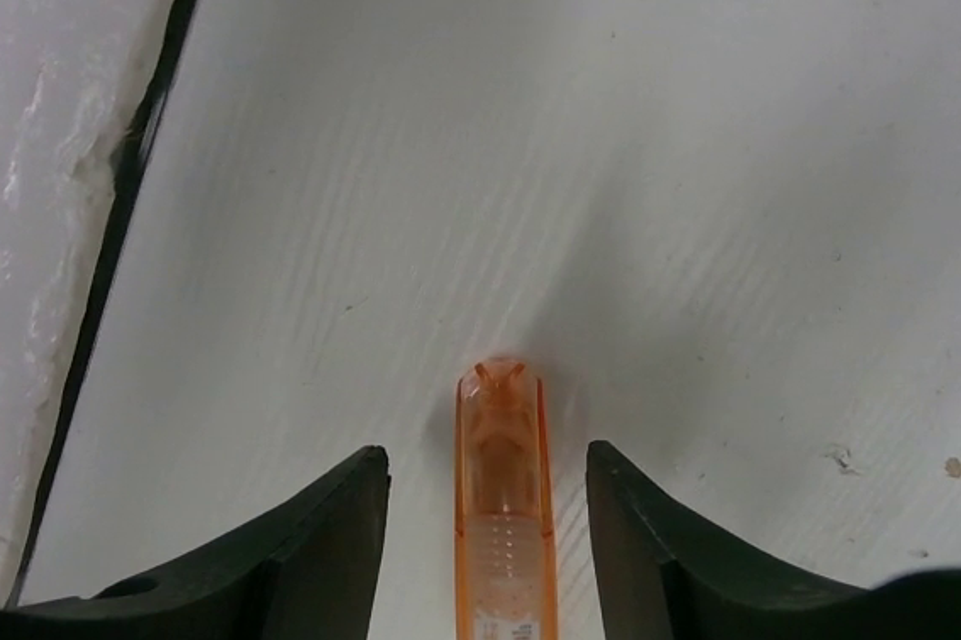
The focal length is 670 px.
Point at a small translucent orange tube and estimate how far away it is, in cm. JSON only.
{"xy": [509, 524], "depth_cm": 16.1}
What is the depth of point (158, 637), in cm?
5.4
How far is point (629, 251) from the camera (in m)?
0.154
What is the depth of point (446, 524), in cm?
17.7
